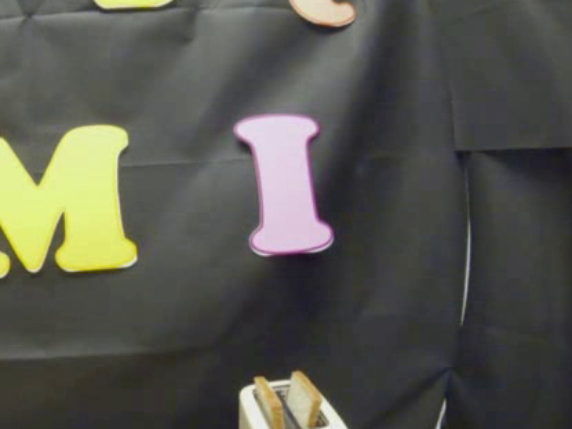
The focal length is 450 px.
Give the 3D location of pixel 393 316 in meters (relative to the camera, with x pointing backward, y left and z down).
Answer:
(-0.993, -0.258, 0.252)

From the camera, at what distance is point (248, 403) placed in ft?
2.025

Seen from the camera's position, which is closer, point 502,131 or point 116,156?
point 116,156

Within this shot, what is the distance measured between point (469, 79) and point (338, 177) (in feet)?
1.631

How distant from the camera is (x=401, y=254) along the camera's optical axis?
1.012m

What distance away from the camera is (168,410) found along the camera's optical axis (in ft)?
2.566

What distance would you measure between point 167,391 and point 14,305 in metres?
0.359

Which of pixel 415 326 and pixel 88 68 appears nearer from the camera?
pixel 88 68

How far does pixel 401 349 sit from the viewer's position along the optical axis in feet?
3.269

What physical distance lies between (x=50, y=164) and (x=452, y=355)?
1.064 metres

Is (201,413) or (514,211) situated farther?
(514,211)

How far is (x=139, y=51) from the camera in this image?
0.852 m

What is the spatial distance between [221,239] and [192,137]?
0.240 m

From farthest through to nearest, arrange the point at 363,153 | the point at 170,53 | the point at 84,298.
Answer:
the point at 363,153 > the point at 170,53 > the point at 84,298

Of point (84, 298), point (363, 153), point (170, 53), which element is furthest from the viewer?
point (363, 153)

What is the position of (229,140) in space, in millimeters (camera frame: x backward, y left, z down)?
(-901, 108, -174)

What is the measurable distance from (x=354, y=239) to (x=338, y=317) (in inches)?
7.67

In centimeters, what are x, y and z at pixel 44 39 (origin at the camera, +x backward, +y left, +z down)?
(-77.2, 45.7, -44.6)

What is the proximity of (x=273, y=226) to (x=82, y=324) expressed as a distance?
1.432 ft

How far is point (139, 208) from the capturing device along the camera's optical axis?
32.19 inches

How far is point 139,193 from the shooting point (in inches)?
32.34

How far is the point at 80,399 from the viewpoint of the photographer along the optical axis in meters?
0.717

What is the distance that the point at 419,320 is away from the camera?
1018mm
